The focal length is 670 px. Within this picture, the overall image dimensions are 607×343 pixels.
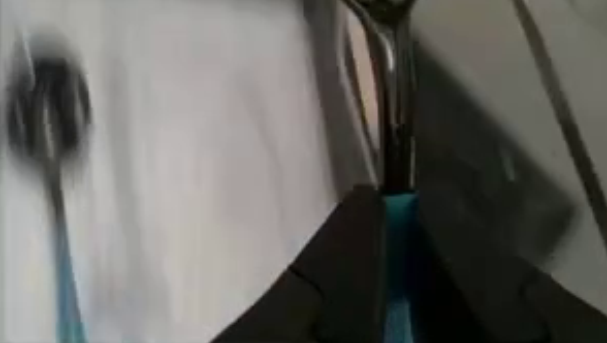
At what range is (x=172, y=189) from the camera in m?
0.372

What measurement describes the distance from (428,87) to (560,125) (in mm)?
1120

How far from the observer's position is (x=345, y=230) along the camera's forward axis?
0.088 m

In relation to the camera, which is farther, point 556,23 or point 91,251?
point 556,23

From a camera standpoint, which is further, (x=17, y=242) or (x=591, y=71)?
(x=591, y=71)

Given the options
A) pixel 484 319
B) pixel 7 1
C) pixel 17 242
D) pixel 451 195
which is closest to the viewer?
pixel 484 319

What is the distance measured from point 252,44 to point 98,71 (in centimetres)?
10.4

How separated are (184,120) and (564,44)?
74.75 inches

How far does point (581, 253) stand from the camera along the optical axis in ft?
5.486

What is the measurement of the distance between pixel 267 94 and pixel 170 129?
0.071 m

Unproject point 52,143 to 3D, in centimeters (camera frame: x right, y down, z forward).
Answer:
(-12.7, -1.5, 34.4)

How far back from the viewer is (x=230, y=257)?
374 millimetres

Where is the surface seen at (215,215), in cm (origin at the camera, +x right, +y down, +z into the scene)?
(-4.8, 2.4, 37.9)

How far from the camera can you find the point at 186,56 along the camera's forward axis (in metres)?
0.411

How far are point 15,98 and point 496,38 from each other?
173.4 cm

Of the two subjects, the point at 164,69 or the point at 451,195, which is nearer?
the point at 164,69

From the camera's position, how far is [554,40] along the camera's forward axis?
2.016 meters

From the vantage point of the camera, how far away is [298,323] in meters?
0.065

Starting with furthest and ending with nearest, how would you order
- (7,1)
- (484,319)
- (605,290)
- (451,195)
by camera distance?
(605,290)
(451,195)
(7,1)
(484,319)

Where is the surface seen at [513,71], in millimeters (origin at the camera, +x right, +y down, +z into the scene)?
(596, -285, 1864)

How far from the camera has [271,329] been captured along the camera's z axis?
6.4cm

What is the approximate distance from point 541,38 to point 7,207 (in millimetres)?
1926

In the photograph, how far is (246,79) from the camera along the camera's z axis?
0.423 m
